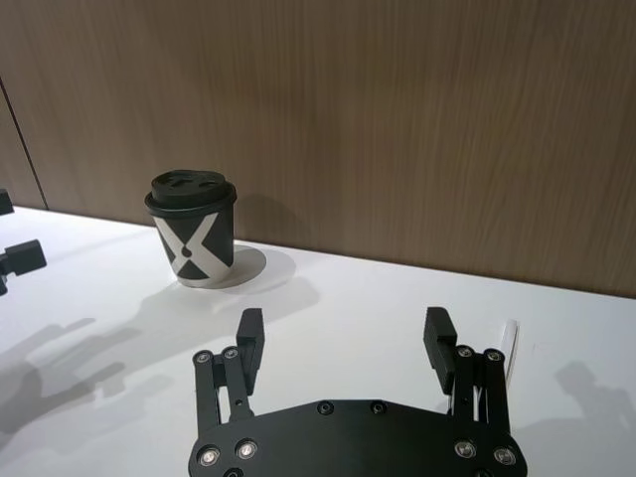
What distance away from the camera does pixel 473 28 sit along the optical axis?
327mm

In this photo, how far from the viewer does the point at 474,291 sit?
0.40 meters

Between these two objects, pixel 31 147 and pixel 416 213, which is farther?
pixel 31 147

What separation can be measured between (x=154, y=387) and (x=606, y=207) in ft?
1.37

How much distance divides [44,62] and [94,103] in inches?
3.23

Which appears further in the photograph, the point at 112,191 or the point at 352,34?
the point at 112,191

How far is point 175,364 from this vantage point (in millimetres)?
317

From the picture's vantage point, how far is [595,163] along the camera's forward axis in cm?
34.1

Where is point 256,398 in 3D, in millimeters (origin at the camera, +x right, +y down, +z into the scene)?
(-45, 117, 284)

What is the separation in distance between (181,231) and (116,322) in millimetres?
104

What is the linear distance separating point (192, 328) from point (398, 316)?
0.626ft

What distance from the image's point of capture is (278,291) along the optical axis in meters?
0.41

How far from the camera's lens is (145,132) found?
48.7 centimetres

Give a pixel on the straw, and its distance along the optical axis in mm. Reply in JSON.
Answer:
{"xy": [512, 343], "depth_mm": 331}

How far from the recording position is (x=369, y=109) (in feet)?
1.26

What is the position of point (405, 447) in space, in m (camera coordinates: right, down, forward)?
(0.023, 0.055, 0.103)

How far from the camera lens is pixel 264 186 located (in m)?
0.47

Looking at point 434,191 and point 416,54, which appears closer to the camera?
point 416,54
